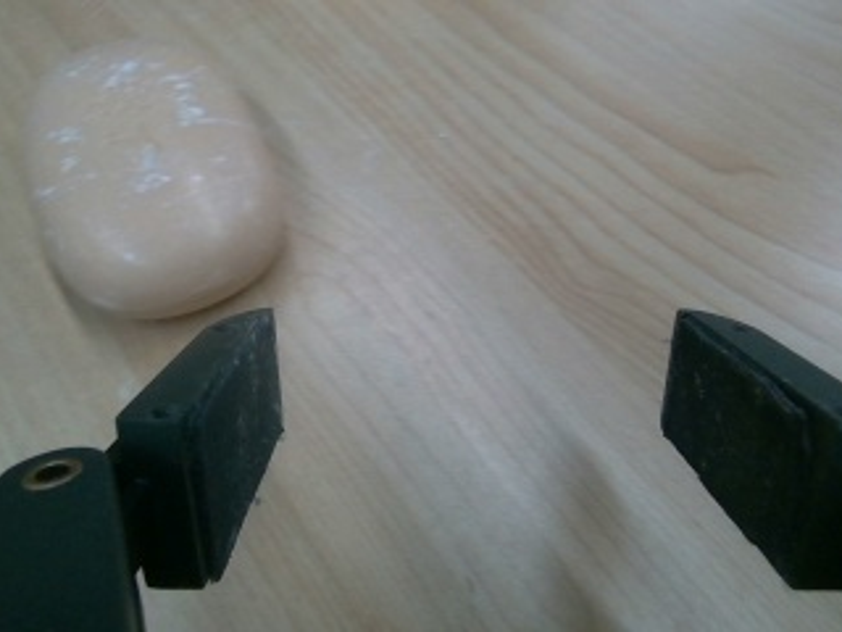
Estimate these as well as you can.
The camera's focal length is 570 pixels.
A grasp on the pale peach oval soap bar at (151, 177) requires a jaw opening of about 5.3 cm.
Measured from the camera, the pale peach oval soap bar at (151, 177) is 12.9 cm away.
